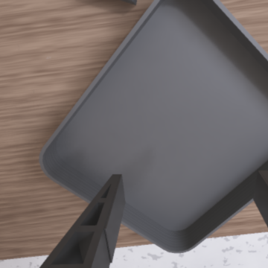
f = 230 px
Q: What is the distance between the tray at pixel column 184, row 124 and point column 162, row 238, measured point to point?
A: Around 13.3 centimeters.
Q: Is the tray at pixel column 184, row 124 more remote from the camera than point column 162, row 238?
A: no
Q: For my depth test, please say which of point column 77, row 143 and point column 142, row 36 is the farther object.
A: It would be point column 77, row 143.
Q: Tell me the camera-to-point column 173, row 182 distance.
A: About 24.9 centimeters from the camera.
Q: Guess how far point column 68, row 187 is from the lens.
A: It's roughly 22.9 centimeters from the lens.
